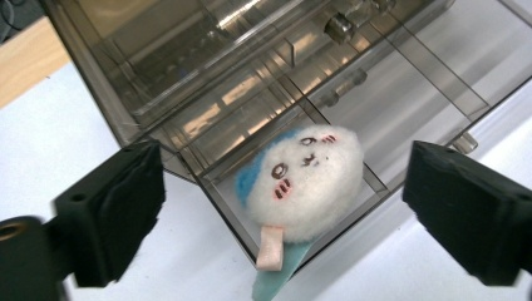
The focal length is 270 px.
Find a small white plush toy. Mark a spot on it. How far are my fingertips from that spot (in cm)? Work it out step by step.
Where the fingertips would meet: pixel (290, 155), depth ≈ 11.2 cm
Small white plush toy: pixel (297, 184), depth ≈ 11.4 cm
Ahead = object depth - fingertip depth = 11.4 - 11.2 = 0.2 cm
Right of the fingertips ≈ 0.3 cm
Down from the fingertips ≈ 1.2 cm
Distance = √(ahead² + right² + down²) = √(0.2² + 0.3² + 1.2²) = 1.3 cm
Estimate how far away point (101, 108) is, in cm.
10.5
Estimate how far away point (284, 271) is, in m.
0.114
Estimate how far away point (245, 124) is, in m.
0.206
